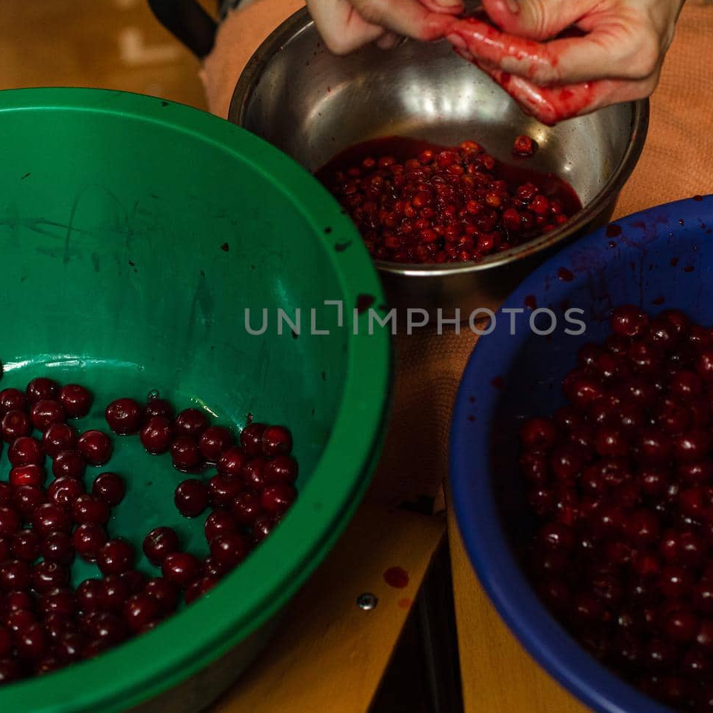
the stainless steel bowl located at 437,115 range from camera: 82.2 centimetres
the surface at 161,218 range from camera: 71.2 centimetres
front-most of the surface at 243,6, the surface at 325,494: the surface at 325,494
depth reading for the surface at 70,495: 69.0 centimetres
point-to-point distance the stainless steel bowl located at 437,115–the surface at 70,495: 28.8 centimetres
